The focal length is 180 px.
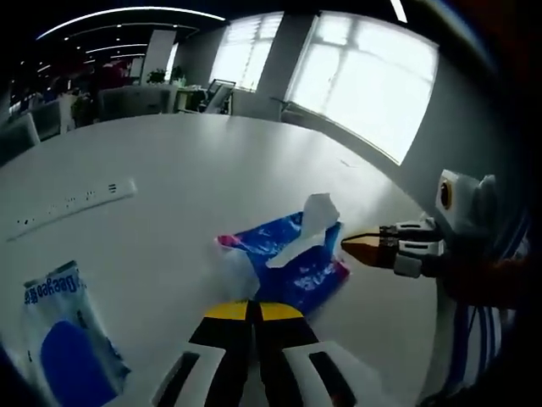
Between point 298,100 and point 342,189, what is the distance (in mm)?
2328

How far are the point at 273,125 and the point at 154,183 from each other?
663 mm

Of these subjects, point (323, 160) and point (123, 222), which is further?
point (323, 160)

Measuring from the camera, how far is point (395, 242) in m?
0.145

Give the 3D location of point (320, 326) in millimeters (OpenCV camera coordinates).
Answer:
(67, 128, 171)

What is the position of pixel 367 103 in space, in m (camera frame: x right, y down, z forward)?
(1.168, -1.240, 1.445)

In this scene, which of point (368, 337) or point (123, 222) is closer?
point (368, 337)

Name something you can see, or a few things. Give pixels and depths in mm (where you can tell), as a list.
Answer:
- white table [186, 161]: 355 mm
- white tissue [318, 212]
- blue soft tissue pack [292, 261]
- blue-and-white wipes packet [59, 334]
- white power strip [73, 203]

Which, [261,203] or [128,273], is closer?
[128,273]

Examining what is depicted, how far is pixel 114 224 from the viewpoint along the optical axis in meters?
0.194

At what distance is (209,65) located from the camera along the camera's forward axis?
117.06 inches

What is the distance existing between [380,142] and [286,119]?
1.254 meters

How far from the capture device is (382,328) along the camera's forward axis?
0.175 m

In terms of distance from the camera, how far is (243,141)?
1.686 ft

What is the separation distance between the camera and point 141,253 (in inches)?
7.12

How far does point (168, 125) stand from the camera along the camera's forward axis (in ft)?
1.700

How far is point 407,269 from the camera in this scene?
0.413ft

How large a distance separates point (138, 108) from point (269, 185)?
0.889m
